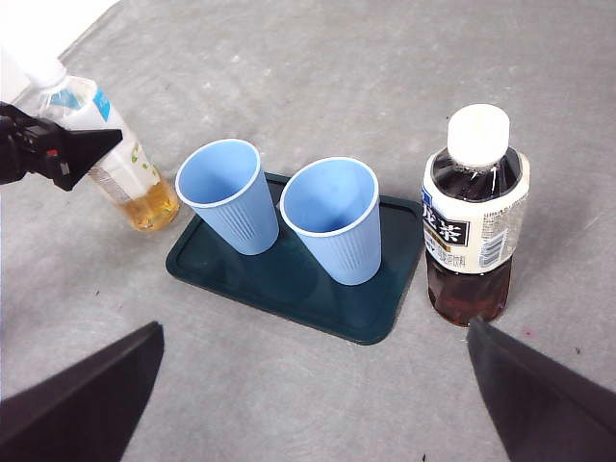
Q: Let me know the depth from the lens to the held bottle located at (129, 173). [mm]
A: ~456 mm.
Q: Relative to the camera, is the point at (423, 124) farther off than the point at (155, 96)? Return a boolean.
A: False
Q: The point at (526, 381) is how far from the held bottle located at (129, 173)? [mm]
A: ~445 mm.
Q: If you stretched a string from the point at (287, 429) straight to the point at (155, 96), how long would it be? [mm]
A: ~555 mm.
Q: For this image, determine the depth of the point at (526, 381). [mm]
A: ~92 mm.
